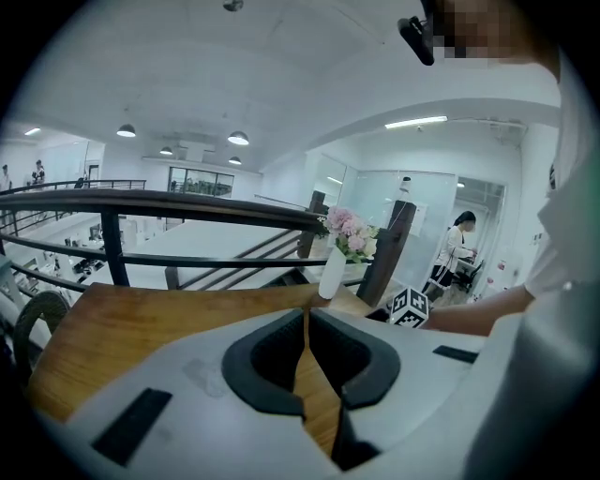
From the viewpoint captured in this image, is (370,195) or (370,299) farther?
(370,195)

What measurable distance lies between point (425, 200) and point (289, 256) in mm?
2771

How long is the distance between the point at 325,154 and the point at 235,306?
3.61 metres

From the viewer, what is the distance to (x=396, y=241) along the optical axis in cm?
103.0

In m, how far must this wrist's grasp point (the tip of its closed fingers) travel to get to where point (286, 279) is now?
2.10

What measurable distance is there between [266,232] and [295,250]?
23.58 inches

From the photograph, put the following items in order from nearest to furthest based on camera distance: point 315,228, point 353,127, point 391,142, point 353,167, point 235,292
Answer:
point 235,292, point 315,228, point 353,127, point 391,142, point 353,167

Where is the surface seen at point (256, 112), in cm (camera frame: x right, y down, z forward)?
(-124.5, -340.7, 291.3)

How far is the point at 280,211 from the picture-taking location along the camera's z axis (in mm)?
521

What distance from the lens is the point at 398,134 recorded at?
2.42 m

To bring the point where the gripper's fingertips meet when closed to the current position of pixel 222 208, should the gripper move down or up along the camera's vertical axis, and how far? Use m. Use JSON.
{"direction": "up", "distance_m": 0.154}

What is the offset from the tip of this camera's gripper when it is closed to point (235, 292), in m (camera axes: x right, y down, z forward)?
(-0.234, 0.126, 0.324)

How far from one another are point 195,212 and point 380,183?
3.71 meters

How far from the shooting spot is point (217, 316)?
32.4cm

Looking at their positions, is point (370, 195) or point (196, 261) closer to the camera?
point (196, 261)

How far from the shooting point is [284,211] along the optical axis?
0.53 metres

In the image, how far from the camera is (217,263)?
48.5 cm

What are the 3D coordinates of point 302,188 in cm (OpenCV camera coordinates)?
(-2.0, -112.7, 303.1)

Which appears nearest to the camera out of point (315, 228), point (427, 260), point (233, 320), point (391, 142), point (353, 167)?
point (233, 320)

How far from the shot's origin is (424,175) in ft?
7.05

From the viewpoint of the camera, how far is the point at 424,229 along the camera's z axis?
7.236 feet

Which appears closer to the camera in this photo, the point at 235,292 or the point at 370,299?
the point at 235,292

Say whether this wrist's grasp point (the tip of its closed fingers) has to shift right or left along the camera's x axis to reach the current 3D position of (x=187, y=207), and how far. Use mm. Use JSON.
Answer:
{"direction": "left", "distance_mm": 363}

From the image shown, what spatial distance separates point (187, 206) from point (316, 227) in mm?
486

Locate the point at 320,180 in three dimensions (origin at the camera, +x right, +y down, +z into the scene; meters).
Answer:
(0.436, -1.534, 3.487)

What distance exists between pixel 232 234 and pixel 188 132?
205.19 inches

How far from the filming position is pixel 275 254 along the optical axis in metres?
2.14
